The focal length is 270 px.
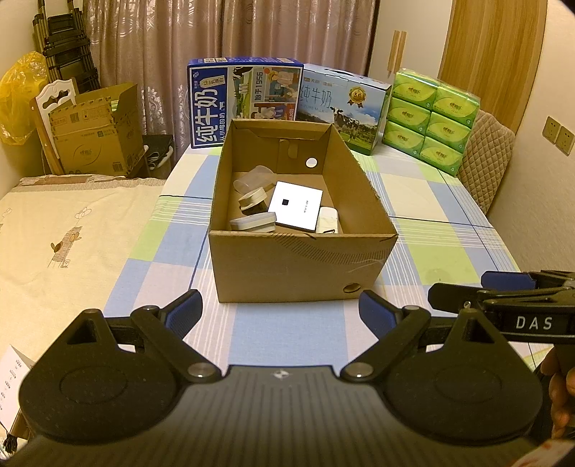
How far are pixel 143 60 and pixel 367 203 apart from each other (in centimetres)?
171.4

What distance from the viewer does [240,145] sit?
54.4cm

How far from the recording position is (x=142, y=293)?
0.346 m

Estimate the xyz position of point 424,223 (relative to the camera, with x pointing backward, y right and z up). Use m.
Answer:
(-0.519, 0.306, 0.009)

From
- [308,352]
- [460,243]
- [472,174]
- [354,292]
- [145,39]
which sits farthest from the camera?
[145,39]

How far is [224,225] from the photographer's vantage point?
0.426 metres

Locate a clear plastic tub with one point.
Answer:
[252,177]

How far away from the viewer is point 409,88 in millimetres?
639

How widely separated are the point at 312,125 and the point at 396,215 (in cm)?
25.7

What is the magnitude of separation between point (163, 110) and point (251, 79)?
51.61 inches

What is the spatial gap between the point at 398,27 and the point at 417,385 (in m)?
1.407

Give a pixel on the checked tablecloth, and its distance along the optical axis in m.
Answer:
(288, 331), 0.331 m

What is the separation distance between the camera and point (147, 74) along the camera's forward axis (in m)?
1.373

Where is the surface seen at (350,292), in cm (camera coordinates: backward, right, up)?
(-35.9, 9.6, -8.9)

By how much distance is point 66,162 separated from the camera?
3.246 ft

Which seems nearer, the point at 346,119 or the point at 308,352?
the point at 308,352

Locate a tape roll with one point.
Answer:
[252, 200]

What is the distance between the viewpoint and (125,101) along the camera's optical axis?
3.126ft

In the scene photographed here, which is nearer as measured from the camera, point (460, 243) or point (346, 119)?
point (460, 243)

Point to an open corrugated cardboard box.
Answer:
(302, 266)

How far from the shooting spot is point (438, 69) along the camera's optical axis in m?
0.690

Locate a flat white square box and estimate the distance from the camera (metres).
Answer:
[297, 204], 0.485 metres
